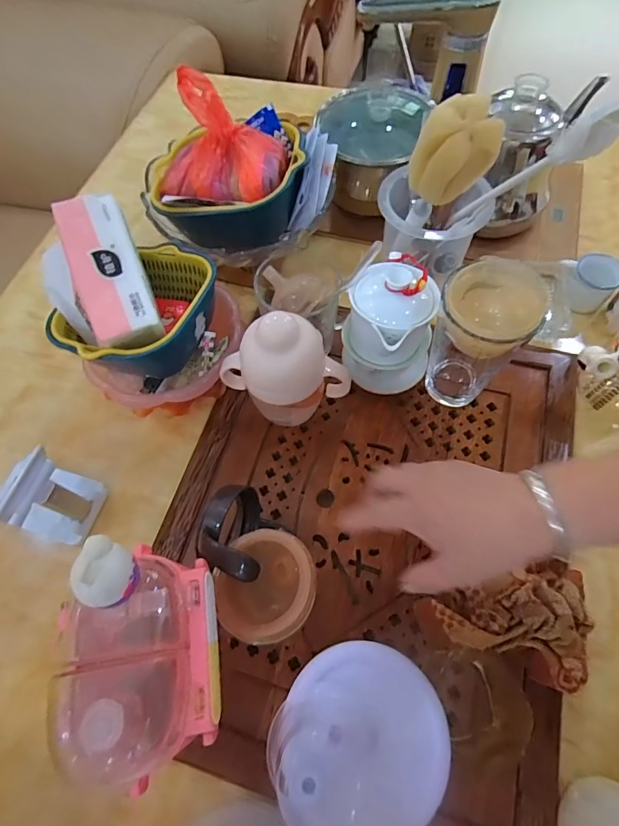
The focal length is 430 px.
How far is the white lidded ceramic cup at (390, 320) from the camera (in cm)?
45.0
